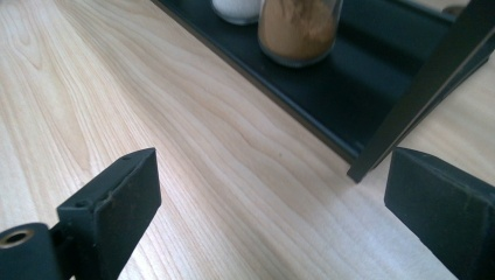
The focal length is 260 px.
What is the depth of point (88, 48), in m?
0.264
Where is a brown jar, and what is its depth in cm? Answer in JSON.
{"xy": [300, 28], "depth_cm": 19.0}
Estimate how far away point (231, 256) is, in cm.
15.1
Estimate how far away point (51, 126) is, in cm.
20.6
